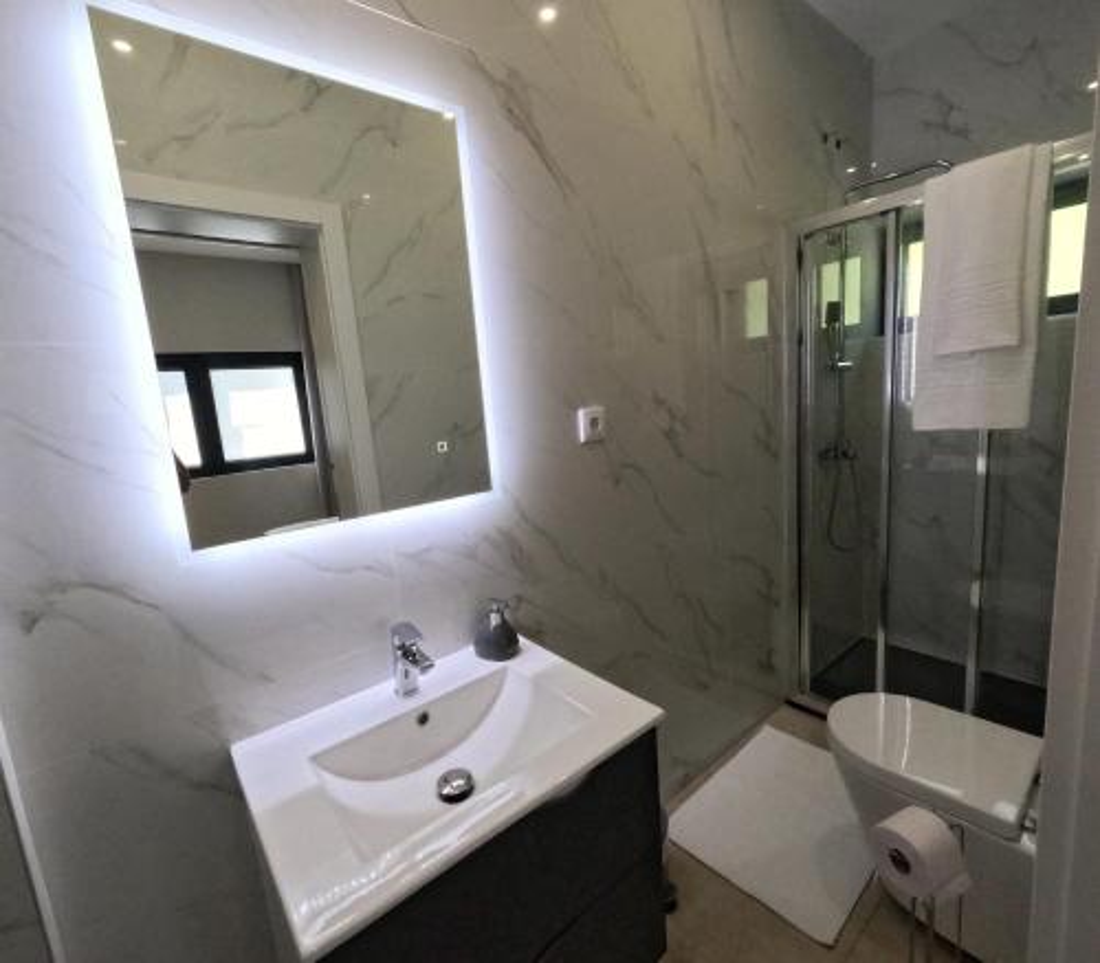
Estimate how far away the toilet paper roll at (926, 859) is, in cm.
86.9
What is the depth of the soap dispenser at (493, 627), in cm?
123.2
